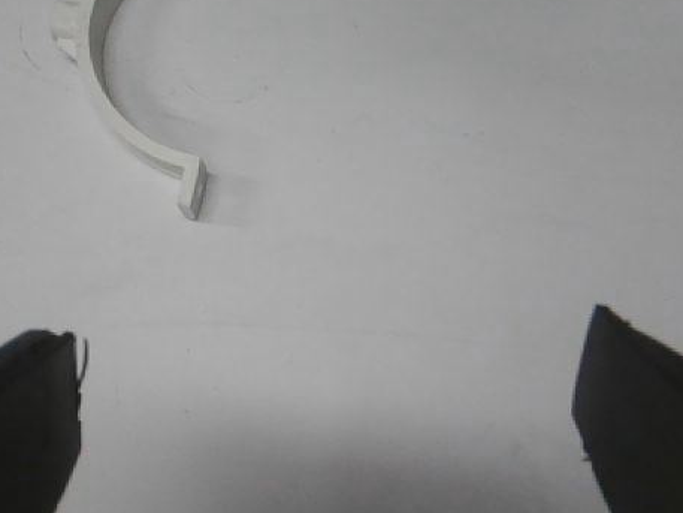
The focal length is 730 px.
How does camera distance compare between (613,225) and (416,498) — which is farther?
(613,225)

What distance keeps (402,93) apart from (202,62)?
3.47 inches

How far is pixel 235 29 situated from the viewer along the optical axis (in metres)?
0.32

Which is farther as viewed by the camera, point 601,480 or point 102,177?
point 102,177

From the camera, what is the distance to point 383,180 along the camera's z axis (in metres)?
0.31

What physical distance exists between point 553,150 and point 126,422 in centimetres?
20.4

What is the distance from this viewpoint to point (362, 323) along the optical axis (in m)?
0.29

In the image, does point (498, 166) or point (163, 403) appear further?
point (498, 166)

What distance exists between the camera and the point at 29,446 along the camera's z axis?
0.317 feet

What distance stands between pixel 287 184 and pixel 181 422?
102 mm

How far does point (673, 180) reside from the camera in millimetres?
311

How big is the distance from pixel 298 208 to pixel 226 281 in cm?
4.2

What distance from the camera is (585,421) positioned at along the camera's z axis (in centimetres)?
11.9

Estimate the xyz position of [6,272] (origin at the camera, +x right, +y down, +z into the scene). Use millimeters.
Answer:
(-132, 6, 291)

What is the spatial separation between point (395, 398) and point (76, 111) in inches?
6.95

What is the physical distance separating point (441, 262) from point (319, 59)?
103mm

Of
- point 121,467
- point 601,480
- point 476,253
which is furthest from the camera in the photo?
point 476,253

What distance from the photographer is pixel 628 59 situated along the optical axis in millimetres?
324

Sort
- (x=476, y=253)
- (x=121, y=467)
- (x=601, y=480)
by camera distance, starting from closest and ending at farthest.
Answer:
(x=601, y=480), (x=121, y=467), (x=476, y=253)

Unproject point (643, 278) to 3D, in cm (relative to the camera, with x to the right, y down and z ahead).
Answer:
(12.2, 0.9, 30.2)

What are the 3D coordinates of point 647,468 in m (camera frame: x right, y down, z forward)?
(0.039, 0.027, 0.098)

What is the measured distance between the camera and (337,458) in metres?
0.28

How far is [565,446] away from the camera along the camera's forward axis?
0.941 feet
